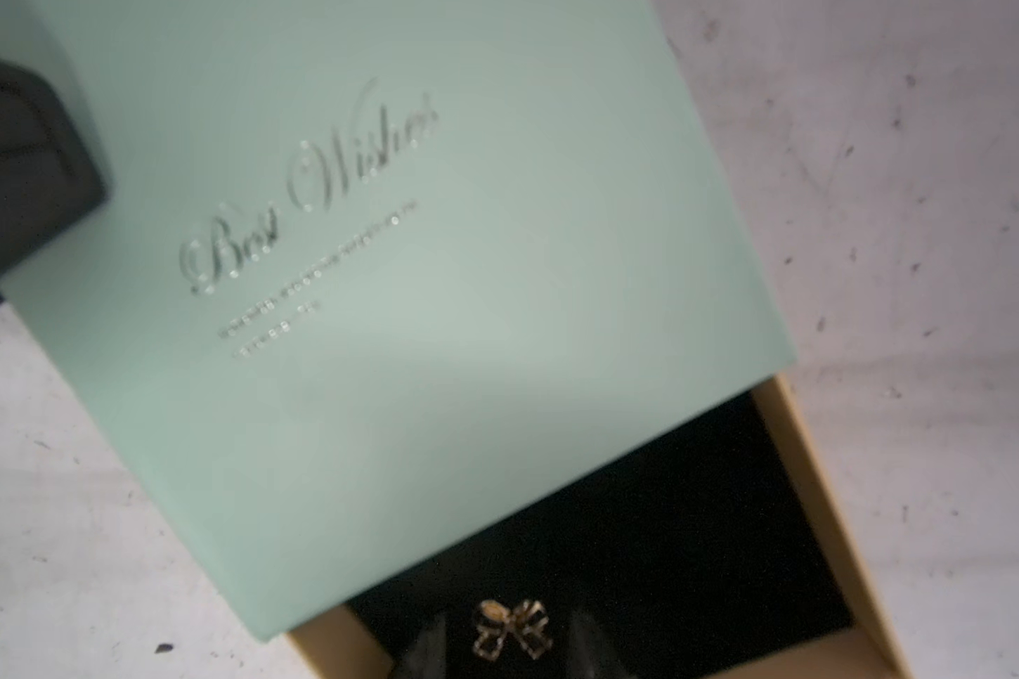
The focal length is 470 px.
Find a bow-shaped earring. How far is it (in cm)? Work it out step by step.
Location: (524, 620)
Edges: (479, 631), (543, 631)
Size in the image = 543 − 479 = 64 px
Actual size ≈ 1.5 cm
Depth = focal length × actual size / size in the image = 470 × 1.5 / 64 = 11.0 cm
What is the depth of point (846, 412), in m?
0.10
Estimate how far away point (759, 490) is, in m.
0.10
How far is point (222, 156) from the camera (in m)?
0.07
